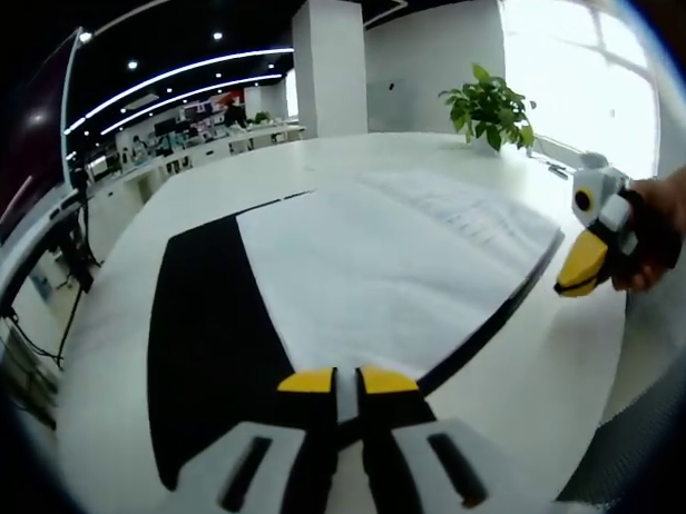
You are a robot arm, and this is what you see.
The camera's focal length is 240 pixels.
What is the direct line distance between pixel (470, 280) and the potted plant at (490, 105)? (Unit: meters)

0.852 m

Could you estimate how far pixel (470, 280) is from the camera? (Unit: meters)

0.167 m

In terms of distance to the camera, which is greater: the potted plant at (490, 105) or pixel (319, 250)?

the potted plant at (490, 105)

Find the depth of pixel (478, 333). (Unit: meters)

0.133 m

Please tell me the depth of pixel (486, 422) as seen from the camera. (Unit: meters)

0.086 m

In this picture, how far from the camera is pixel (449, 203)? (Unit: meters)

0.285 m

